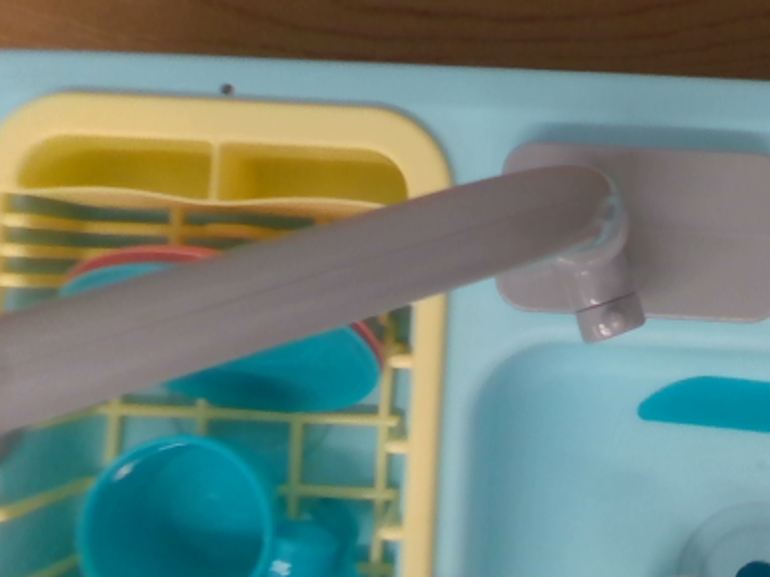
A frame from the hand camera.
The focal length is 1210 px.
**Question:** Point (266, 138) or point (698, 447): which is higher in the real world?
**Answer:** point (266, 138)

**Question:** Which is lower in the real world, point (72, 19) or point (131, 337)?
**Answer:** point (72, 19)

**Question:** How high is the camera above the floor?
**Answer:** approximately 47.0cm

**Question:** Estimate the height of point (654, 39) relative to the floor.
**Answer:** approximately 0.0cm

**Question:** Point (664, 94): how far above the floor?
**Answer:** approximately 10.2cm

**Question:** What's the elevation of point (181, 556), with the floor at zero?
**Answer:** approximately 5.7cm

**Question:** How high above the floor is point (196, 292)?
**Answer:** approximately 28.3cm

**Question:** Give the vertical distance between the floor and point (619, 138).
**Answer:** approximately 10.4cm

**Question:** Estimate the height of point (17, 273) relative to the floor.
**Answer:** approximately 10.5cm

